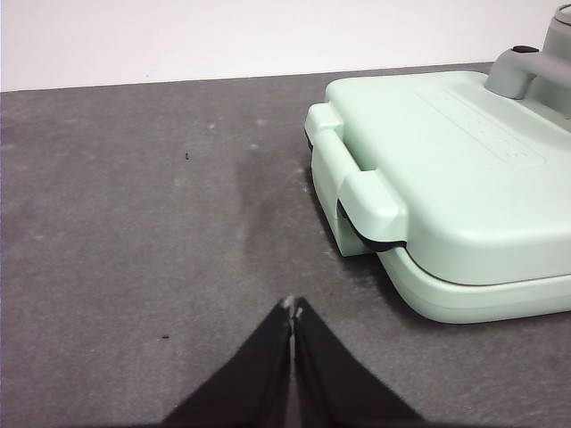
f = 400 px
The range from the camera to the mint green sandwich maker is 22.8 cm.
